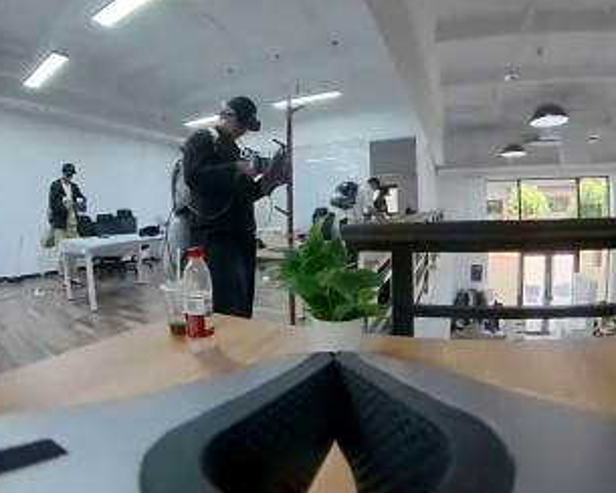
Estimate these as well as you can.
Nearer to camera: pixel column 556, row 152, or pixel column 186, row 340? Use a full sentence.
=> Of pixel column 556, row 152 and pixel column 186, row 340, nearest the camera position is pixel column 186, row 340.
Nearer to camera: pixel column 132, row 152, or pixel column 77, row 1? Use a full sentence.
=> Of pixel column 132, row 152 and pixel column 77, row 1, nearest the camera position is pixel column 77, row 1.
Nearer to camera: pixel column 548, row 176, or pixel column 118, row 324? Use a full sentence.
=> Of pixel column 548, row 176 and pixel column 118, row 324, nearest the camera position is pixel column 118, row 324.
Tell me the distance between the camera and pixel column 497, row 110. Use m. Use a full sentence.
=> The picture puts pixel column 497, row 110 at a depth of 4.80 meters.
